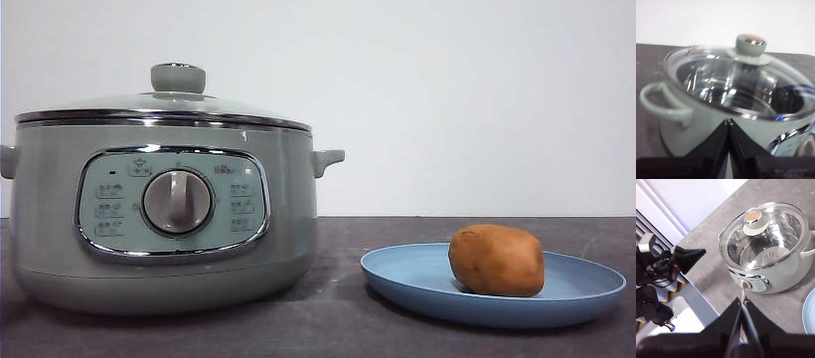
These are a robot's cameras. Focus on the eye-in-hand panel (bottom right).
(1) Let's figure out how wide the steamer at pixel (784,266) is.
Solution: approximately 0.244 metres
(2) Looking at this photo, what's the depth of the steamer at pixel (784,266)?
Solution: approximately 0.379 metres
